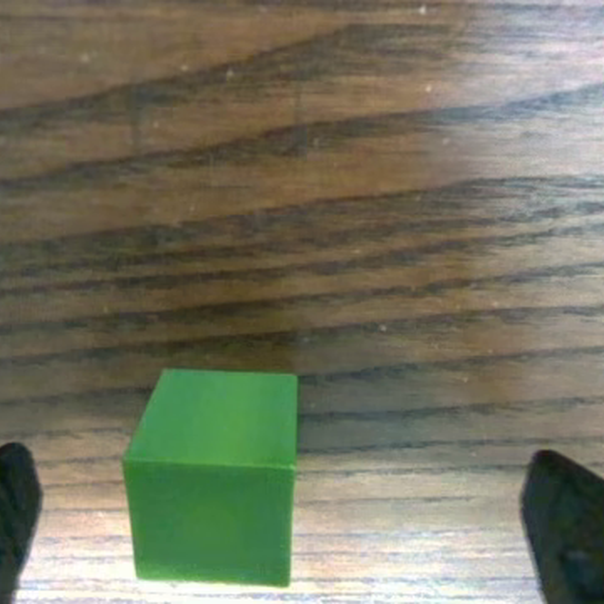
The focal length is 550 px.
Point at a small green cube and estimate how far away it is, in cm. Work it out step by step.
Position in the image: (215, 479)
Edge pixels: (122, 472), (293, 480)
Size in the image = √((293 − 122)² + (480 − 472)²) = 171 px
Real size ≈ 2.6 cm
Distance from the camera = focal length × real size / size in the image = 550 × 2.6 / 171 = 8.4 cm
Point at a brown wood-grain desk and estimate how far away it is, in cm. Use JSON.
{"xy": [415, 202], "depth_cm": 9.0}
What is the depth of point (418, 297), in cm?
9.7
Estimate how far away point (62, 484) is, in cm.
11.7
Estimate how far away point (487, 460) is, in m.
0.111
